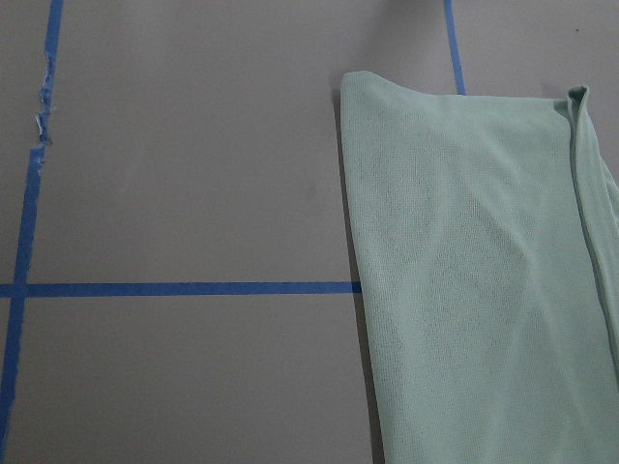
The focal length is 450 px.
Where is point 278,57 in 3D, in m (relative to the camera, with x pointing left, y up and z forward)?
(0.031, 0.171, 0.433)

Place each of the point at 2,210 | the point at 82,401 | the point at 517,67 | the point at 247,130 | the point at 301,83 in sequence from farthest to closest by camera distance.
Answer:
the point at 517,67, the point at 301,83, the point at 247,130, the point at 2,210, the point at 82,401

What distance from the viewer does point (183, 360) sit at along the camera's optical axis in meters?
0.337

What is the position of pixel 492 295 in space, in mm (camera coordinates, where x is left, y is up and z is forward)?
(-169, -56, 416)

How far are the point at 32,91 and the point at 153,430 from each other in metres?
0.284

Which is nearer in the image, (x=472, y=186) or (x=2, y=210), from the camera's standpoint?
(x=2, y=210)

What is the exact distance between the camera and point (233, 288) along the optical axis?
1.183 ft

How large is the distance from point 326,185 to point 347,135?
0.056 metres

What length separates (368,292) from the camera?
386 mm

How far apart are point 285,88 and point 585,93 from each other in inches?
13.52

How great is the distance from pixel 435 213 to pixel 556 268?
0.448ft

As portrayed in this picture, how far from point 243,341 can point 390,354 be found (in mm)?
123

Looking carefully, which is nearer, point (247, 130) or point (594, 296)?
point (247, 130)

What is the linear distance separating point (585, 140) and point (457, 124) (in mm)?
164

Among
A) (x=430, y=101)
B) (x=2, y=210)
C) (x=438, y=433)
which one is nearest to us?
(x=2, y=210)

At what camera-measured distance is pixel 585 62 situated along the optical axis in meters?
0.542

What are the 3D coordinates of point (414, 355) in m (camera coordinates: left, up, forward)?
(-0.088, -0.102, 0.381)

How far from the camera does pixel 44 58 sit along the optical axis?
375 millimetres

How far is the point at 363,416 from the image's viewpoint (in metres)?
0.358

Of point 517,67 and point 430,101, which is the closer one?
point 430,101

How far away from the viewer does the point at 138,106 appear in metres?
0.384

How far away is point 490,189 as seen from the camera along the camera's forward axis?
45.0 cm

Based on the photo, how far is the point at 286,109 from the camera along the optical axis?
42.0 cm
